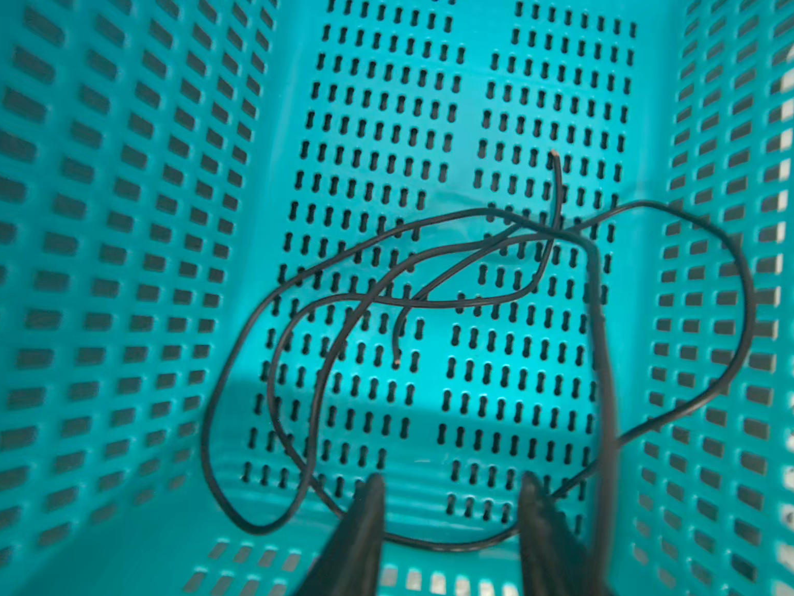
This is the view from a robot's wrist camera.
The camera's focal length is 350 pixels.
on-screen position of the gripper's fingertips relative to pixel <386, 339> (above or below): below
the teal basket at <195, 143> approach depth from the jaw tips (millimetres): 89
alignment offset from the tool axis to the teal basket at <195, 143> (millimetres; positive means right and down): [-100, -77]
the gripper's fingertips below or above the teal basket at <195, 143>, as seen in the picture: below
